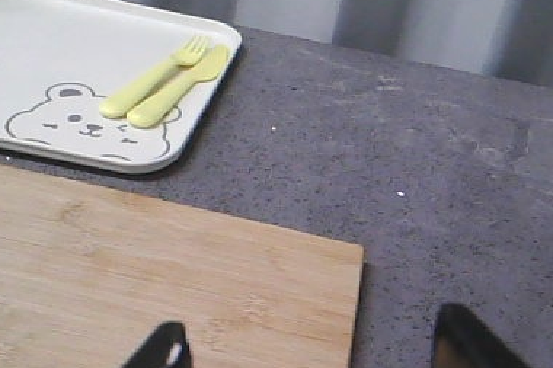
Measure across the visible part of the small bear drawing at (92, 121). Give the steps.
Real size ≈ 10.5 cm
Opposite edges: (32, 106), (167, 140)
Size in pixels = √((167 - 32)² + (140 - 106)²) = 139 px
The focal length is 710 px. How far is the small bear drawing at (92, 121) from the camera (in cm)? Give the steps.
Distance from the camera = focal length · real size / size in pixels = 710 · 10.5 / 139 = 53.6 cm
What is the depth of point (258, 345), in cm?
35.7
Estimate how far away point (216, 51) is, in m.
0.652
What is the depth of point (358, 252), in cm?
43.0
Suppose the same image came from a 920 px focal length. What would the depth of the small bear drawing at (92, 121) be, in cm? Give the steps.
Distance from the camera = focal length · real size / size in pixels = 920 · 10.5 / 139 = 69.5 cm
